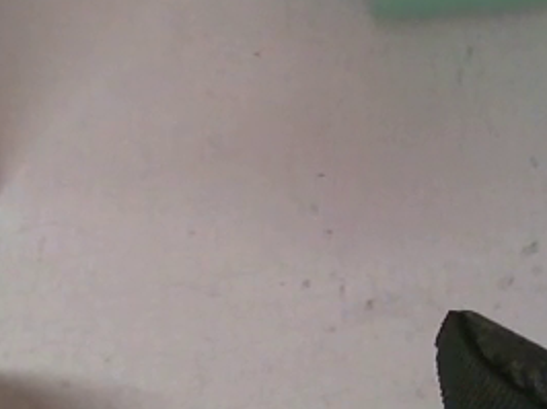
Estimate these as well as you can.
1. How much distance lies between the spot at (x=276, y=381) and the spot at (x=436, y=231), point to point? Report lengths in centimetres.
Around 8.4 centimetres
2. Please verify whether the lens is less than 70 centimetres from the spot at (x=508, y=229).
Yes
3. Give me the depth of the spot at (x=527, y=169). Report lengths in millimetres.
Around 321 millimetres
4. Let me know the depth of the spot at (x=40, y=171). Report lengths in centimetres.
Around 35.0 centimetres
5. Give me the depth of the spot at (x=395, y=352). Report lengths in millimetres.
Around 308 millimetres
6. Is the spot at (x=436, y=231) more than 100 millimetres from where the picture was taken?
Yes
